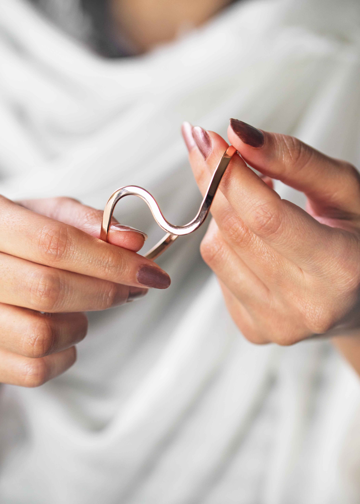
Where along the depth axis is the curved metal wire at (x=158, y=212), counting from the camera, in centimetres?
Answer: 21.1 centimetres
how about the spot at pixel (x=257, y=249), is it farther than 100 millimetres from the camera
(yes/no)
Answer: yes
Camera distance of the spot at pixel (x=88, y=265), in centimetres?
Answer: 20.7 centimetres
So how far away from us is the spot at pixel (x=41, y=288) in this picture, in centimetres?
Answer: 20.7 centimetres
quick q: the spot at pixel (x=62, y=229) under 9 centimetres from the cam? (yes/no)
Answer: no
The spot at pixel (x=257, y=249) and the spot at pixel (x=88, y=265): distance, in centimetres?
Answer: 6.7 centimetres
